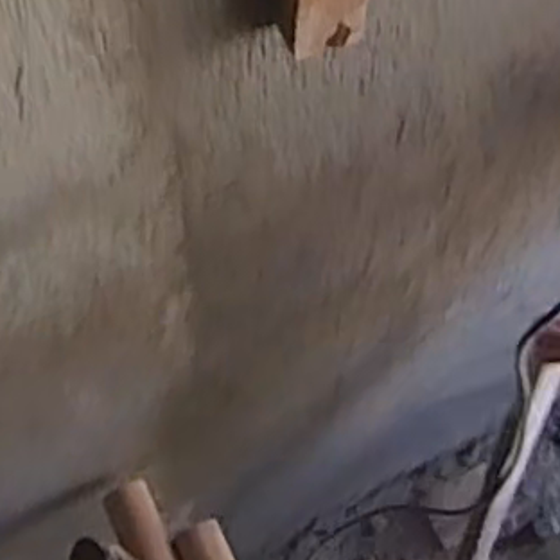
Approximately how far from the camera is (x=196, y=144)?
0.93 metres

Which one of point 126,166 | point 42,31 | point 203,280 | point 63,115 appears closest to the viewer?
point 42,31

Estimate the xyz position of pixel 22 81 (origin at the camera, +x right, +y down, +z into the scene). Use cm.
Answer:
(-18.3, -14.1, 74.5)

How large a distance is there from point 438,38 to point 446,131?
7.12 inches

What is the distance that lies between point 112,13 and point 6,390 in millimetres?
585

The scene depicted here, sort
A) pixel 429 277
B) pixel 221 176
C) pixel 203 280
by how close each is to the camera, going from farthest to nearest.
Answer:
pixel 429 277
pixel 203 280
pixel 221 176

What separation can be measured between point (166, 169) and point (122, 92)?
138 millimetres

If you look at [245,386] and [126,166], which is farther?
[245,386]

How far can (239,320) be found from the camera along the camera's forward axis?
4.376 ft

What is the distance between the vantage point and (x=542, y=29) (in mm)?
1059

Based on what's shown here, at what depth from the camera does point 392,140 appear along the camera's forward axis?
1.11 m

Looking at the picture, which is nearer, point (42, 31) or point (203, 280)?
point (42, 31)

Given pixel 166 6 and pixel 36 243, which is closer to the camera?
pixel 166 6

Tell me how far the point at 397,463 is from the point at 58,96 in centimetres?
219.2

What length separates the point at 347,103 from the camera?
0.99 meters

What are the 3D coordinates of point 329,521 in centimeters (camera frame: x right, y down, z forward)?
(12.2, 60.8, 273.9)

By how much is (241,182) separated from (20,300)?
240mm

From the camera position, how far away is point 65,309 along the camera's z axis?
108.1 cm

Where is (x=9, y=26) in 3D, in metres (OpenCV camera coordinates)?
(-0.178, -0.168, 0.690)

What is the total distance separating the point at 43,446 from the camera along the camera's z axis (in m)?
1.42

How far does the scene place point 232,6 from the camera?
786mm

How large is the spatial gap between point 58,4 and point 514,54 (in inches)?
20.71

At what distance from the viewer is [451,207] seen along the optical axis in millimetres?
1371
